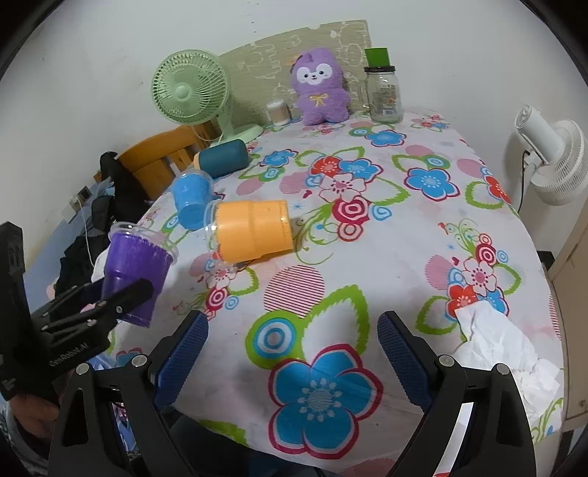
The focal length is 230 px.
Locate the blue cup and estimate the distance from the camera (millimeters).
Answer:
(193,198), 304 millimeters

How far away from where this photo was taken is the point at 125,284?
0.15 metres

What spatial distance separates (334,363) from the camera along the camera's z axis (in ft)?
0.51

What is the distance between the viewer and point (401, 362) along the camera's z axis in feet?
0.26

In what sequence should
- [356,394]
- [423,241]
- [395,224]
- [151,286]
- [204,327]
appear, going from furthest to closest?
[395,224]
[423,241]
[151,286]
[356,394]
[204,327]

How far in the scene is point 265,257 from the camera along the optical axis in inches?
9.90

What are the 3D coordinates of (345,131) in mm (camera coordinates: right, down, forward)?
(119, -267, 444)

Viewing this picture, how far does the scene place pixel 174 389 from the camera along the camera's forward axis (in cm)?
6.8

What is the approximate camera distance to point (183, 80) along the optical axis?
0.37 m

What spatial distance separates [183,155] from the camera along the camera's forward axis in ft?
2.50

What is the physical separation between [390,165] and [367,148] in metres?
0.08

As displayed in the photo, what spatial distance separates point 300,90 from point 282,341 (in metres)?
0.57

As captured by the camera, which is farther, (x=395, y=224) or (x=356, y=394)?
(x=395, y=224)

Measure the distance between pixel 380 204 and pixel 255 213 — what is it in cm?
14.9

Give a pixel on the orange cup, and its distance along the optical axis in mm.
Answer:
[254, 231], 211 mm

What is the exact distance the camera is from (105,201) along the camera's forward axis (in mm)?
757

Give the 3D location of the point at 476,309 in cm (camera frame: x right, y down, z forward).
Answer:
(15.2, 4.8, 13.5)

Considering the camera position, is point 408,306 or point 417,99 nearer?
point 408,306

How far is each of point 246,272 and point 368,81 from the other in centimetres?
48.0
